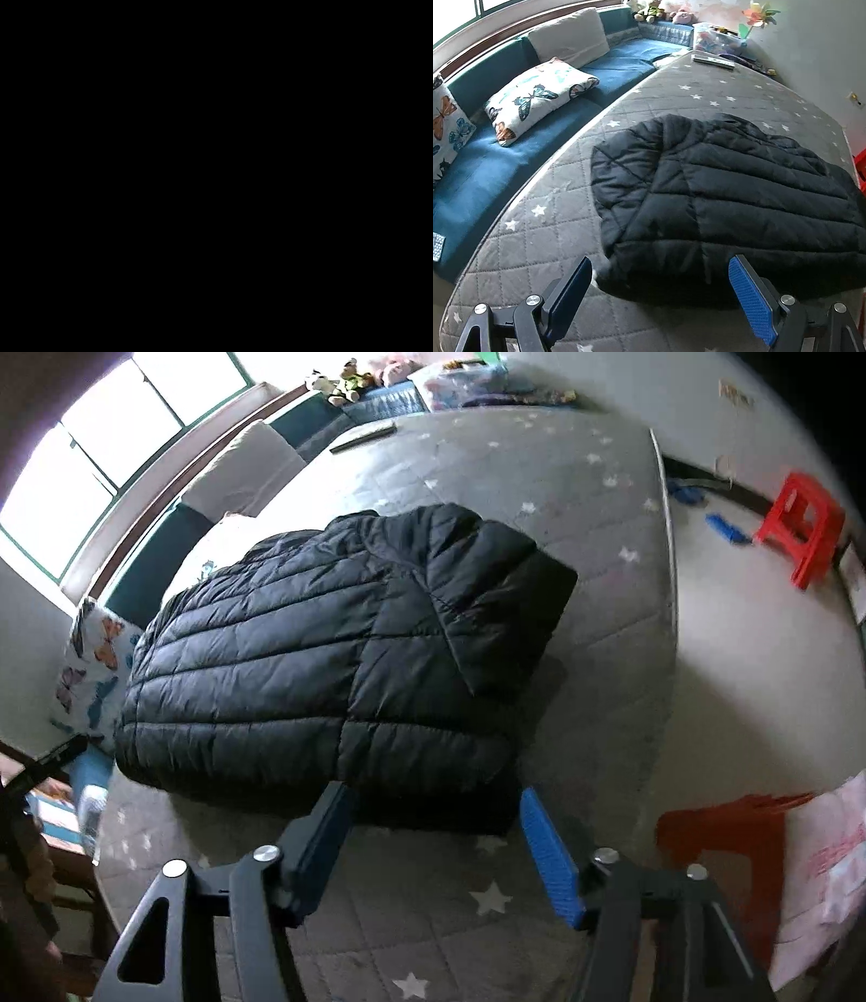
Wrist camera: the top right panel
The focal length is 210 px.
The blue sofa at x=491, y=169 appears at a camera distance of 0.853m.
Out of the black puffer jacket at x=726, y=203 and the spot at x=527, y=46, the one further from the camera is the spot at x=527, y=46.
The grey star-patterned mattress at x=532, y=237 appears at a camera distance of 0.300m.
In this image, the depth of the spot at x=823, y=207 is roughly 0.238m.
